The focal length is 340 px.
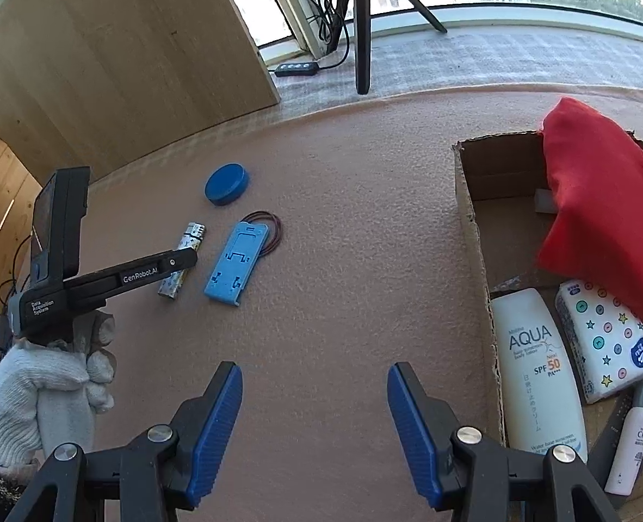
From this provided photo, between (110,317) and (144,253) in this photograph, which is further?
(144,253)

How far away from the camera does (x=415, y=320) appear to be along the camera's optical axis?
22.2 cm

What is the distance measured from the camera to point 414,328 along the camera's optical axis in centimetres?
21.9

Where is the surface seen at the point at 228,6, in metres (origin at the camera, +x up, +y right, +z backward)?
(0.295, -0.103, -0.295)

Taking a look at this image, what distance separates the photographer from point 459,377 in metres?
0.194

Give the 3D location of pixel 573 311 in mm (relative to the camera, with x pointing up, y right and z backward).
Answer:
(-27, 152, -160)

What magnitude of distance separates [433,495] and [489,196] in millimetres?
230

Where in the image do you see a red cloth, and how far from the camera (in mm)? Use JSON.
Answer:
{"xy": [595, 210], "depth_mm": 132}

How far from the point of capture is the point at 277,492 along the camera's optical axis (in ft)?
0.630

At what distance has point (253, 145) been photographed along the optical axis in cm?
37.1

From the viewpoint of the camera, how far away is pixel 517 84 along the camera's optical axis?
293 mm

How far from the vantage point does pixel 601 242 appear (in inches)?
5.25

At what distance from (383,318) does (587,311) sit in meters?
0.139

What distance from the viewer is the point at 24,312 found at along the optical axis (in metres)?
0.143

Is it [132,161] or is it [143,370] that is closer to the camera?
[143,370]

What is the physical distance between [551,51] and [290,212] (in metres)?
0.422

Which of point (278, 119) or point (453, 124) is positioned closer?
point (453, 124)
